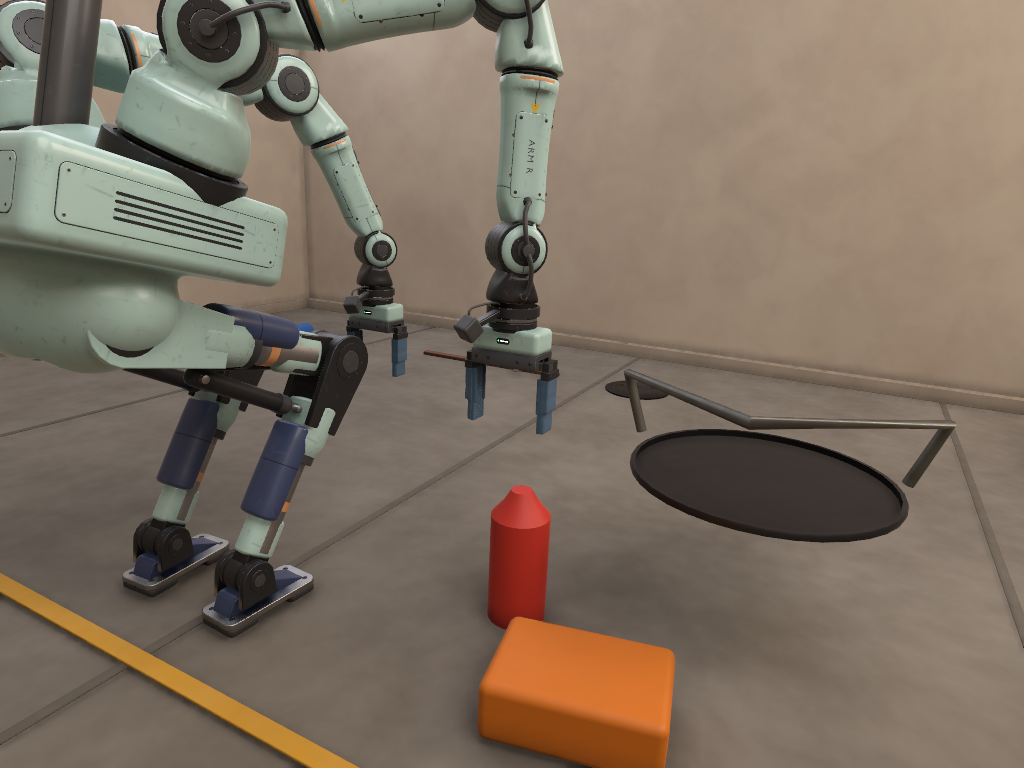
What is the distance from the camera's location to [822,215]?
2402 millimetres

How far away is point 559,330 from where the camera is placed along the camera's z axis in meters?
3.001

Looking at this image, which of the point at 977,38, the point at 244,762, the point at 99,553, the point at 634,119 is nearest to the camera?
the point at 244,762

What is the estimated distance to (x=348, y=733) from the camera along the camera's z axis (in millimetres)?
788

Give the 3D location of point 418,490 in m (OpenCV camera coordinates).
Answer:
(-0.204, 0.233, 1.440)

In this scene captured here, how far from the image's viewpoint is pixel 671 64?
2.532 m

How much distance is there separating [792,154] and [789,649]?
198.4 cm

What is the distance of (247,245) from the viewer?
77.6 cm

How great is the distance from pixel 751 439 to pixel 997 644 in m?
0.465

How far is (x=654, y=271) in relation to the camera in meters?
2.737

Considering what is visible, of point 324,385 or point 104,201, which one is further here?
point 324,385

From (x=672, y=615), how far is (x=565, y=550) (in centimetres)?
24.5

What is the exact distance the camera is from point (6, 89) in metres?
0.802

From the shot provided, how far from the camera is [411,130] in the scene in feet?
10.302

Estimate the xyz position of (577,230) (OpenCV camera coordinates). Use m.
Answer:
(0.284, -0.666, 2.857)

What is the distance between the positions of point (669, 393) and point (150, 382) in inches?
73.71

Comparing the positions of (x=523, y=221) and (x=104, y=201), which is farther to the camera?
(x=523, y=221)

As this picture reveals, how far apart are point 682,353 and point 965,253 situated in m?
1.013

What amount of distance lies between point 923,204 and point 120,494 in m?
2.532

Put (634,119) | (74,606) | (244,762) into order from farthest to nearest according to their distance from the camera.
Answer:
(634,119), (74,606), (244,762)

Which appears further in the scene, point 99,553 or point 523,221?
point 99,553

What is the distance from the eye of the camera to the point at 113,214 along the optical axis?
0.634 meters

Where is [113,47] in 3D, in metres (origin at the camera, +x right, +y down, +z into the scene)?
(-0.537, -0.454, 0.889)
